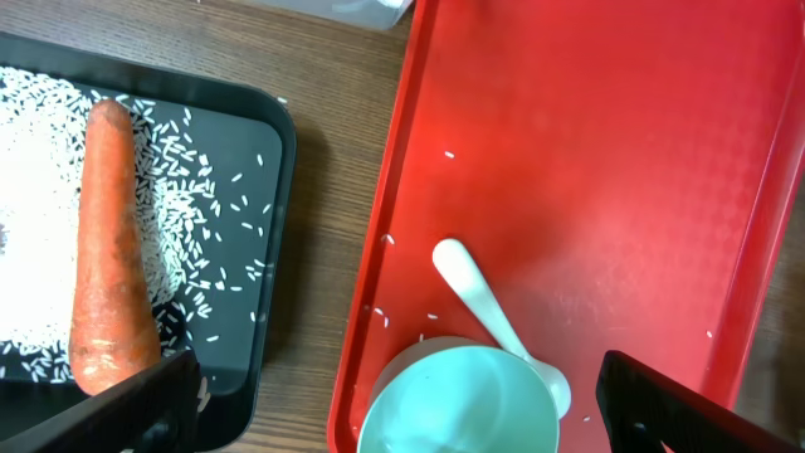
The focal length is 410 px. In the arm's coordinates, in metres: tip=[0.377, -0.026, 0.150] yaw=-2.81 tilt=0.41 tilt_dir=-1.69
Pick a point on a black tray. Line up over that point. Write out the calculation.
Black tray: at (274, 227)
Spot straight below the gripper: (352, 258)
Error right in the image ~ -0.046 m
Error up in the image ~ 0.020 m
Image right, in the arm's axes = (cos(yaw), sin(yaw)) = (cos(-2.81), sin(-2.81)) = (-0.946, -0.326)
Image up, in the arm's axes = (-sin(yaw), cos(yaw)) = (0.326, -0.946)
Move = error right * image right + error up * image up = -0.046 * (-0.946, -0.326) + 0.020 * (0.326, -0.946) = (0.050, -0.004) m
New position = tip + move = (0.377, -0.026) + (0.050, -0.004) = (0.427, -0.030) m
Distance to move = sqrt(0.050**2 + (-0.004)**2) = 0.050 m
Lined up before the move (within 0.02 m)? 0.050 >= 0.02, so no
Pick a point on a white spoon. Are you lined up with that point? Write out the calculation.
White spoon: at (484, 308)
Spot straight below the gripper: (352, 258)
Error right in the image ~ 0.086 m
Error up in the image ~ -0.035 m
Image right, in the arm's axes = (cos(yaw), sin(yaw)) = (cos(-2.81), sin(-2.81)) = (-0.946, -0.326)
Image up, in the arm's axes = (-sin(yaw), cos(yaw)) = (0.326, -0.946)
Move = error right * image right + error up * image up = 0.086 * (-0.946, -0.326) + (-0.035) * (0.326, -0.946) = (-0.093, 0.005) m
New position = tip + move = (0.377, -0.026) + (-0.093, 0.005) = (0.284, -0.021) m
Distance to move = sqrt((-0.093)**2 + 0.005**2) = 0.093 m
Lined up (within 0.02 m)? 0.093 >= 0.02, so no
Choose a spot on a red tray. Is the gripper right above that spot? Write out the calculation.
Red tray: at (604, 151)
Spot straight below the gripper: (352, 258)
Error right in the image ~ 0.171 m
Error up in the image ~ 0.071 m
Image right, in the arm's axes = (cos(yaw), sin(yaw)) = (cos(-2.81), sin(-2.81)) = (-0.946, -0.326)
Image up, in the arm's axes = (-sin(yaw), cos(yaw)) = (0.326, -0.946)
Move = error right * image right + error up * image up = 0.171 * (-0.946, -0.326) + 0.071 * (0.326, -0.946) = (-0.139, -0.123) m
New position = tip + move = (0.377, -0.026) + (-0.139, -0.123) = (0.238, -0.149) m
Distance to move = sqrt((-0.139)**2 + (-0.123)**2) = 0.186 m
Lined up (within 0.02 m)? 0.186 >= 0.02, so no
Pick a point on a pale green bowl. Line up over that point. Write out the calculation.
Pale green bowl: at (459, 403)
Spot straight below the gripper: (352, 258)
Error right in the image ~ 0.071 m
Error up in the image ~ -0.100 m
Image right, in the arm's axes = (cos(yaw), sin(yaw)) = (cos(-2.81), sin(-2.81)) = (-0.946, -0.326)
Image up, in the arm's axes = (-sin(yaw), cos(yaw)) = (0.326, -0.946)
Move = error right * image right + error up * image up = 0.071 * (-0.946, -0.326) + (-0.100) * (0.326, -0.946) = (-0.100, 0.071) m
New position = tip + move = (0.377, -0.026) + (-0.100, 0.071) = (0.277, 0.045) m
Distance to move = sqrt((-0.100)**2 + 0.071**2) = 0.123 m
Lined up before the move (within 0.02 m)? 0.123 >= 0.02, so no
